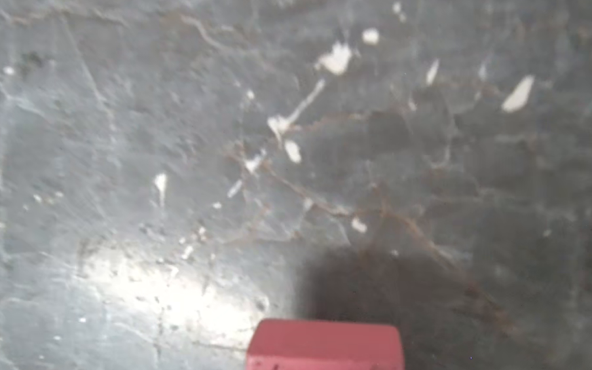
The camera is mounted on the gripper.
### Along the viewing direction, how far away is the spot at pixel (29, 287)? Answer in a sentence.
From the look of it, the spot at pixel (29, 287) is 11.8 centimetres from the camera.

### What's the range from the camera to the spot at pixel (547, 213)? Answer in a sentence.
Seen from the camera, the spot at pixel (547, 213) lies at a depth of 9.0 centimetres.

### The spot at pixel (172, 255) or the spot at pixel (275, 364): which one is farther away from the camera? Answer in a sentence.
Depth comparison of the spot at pixel (172, 255) and the spot at pixel (275, 364): the farther is the spot at pixel (172, 255).

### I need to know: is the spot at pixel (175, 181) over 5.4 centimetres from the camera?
yes

